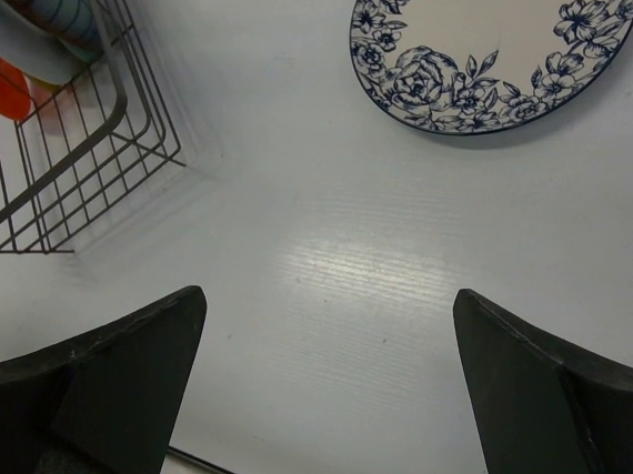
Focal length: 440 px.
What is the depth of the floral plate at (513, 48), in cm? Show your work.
Actual size ≈ 19.7 cm
Opposite edges: (352, 57), (613, 57)
Apparent size = 613 - 352 = 261 px
Distance from the camera = focal length × actual size / apparent size = 440 × 19.7 / 261 = 33.2 cm
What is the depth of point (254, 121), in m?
0.43
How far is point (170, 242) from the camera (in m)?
0.44
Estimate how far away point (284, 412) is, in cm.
36.1
